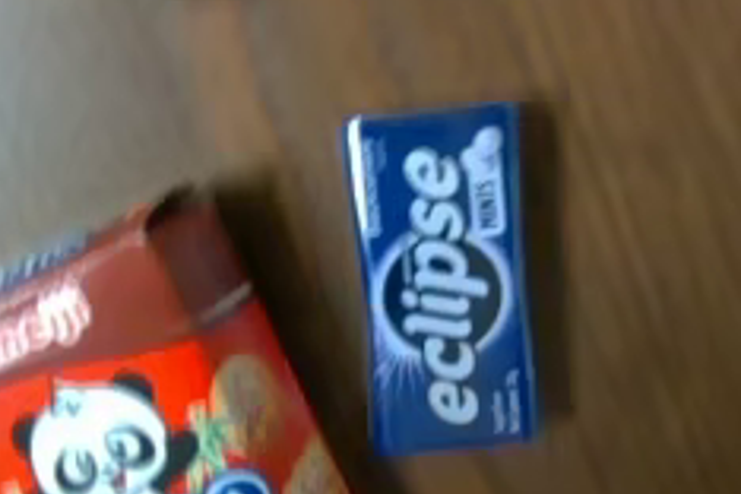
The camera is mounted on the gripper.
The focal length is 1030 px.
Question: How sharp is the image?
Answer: Rather blurry and soft

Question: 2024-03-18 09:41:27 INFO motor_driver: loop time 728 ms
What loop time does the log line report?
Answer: The log line reports a loop time of 728 ms.

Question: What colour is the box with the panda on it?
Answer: Mostly red

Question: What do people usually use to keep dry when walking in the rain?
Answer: An umbrella or raincoat

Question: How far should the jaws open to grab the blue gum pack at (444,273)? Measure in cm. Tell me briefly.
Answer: Around 3.6 centimetres, I'd say.

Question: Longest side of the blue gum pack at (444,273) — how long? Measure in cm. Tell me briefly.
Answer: Roughly 7.6 centimetres at its longest.

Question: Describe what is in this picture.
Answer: A blue pack of Eclipse mints lies on a brown wood-grain surface beside part of a red snack box with a cartoon panda on it.

